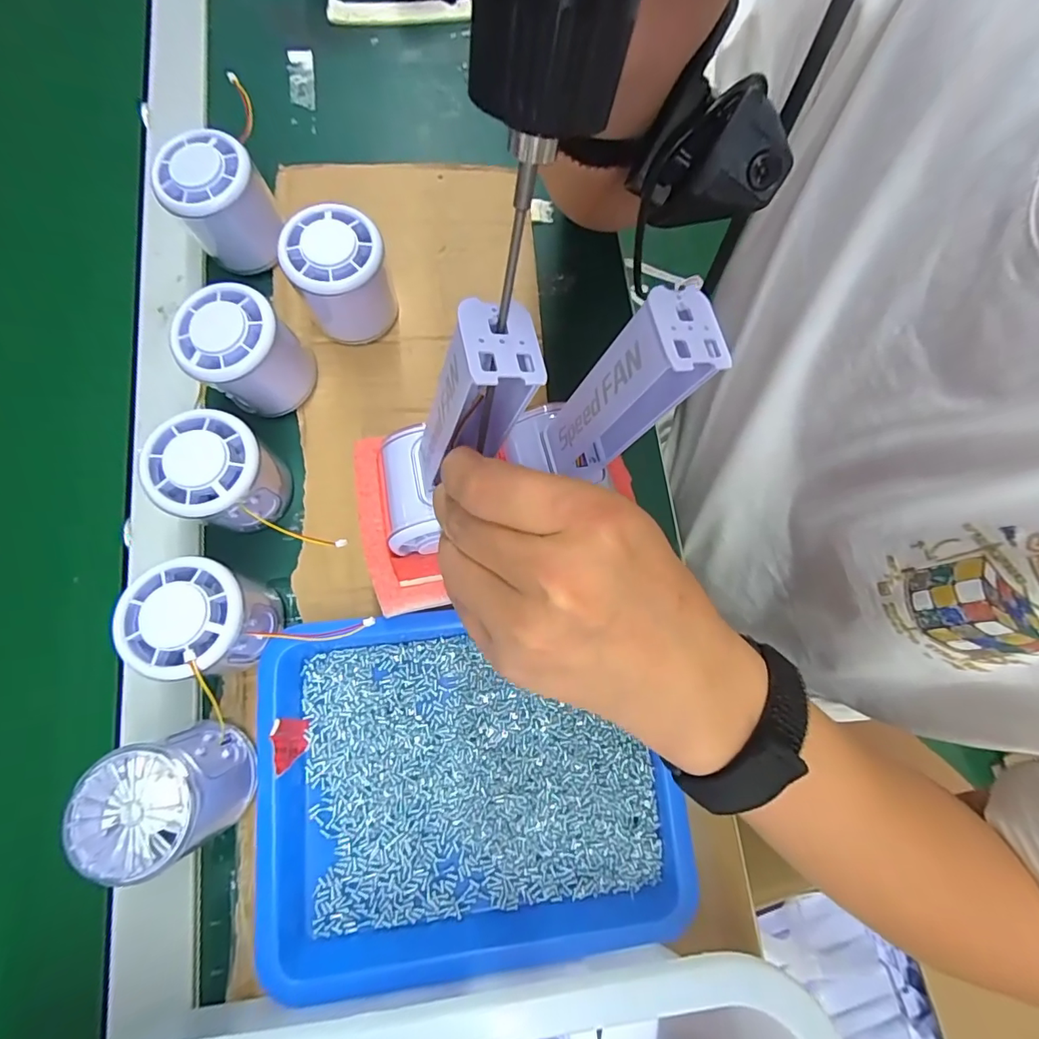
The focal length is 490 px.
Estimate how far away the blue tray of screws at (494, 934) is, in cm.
25.7
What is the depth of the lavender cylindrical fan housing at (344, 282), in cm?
29.9
